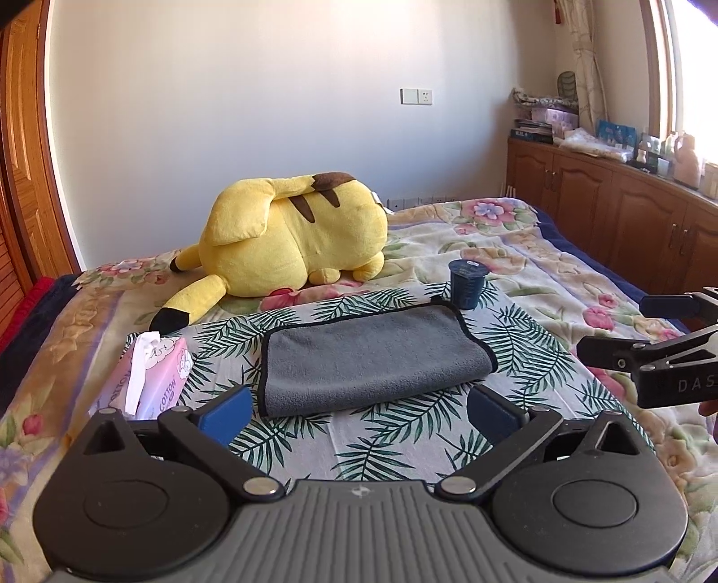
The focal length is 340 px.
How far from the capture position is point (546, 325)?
20.00 inches

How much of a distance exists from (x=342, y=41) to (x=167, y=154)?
96.1 centimetres

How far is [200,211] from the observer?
4.681 ft

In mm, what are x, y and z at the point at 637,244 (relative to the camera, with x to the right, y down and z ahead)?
(1083, -263, 965)

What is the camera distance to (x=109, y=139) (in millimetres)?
1085

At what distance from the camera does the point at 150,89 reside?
3.397 ft

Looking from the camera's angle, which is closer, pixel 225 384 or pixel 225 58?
pixel 225 384

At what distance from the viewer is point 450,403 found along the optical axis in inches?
14.20

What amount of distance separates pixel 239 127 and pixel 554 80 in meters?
1.833

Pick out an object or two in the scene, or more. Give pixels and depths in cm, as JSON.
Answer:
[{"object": "pink tissue box", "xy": [153, 381], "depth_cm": 32.3}, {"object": "black hem", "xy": [264, 374], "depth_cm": 40.0}, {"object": "dark blue cup", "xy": [467, 285], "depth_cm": 49.9}, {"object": "palm-leaf cloth", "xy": [404, 431], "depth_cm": 33.1}, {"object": "large yellow plush toy", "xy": [292, 238], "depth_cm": 59.8}]

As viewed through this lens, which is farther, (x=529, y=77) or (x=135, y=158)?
(x=529, y=77)

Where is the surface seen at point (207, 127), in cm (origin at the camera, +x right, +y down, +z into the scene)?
(-70.2, -83.0, 122.9)

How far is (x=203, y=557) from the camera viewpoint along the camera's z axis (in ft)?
0.124

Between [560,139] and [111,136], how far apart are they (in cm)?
215.2

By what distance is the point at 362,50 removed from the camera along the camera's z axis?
120.7 cm

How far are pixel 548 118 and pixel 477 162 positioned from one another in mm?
488

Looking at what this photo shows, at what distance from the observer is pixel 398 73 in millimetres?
1303

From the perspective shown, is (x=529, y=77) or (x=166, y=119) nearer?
(x=166, y=119)
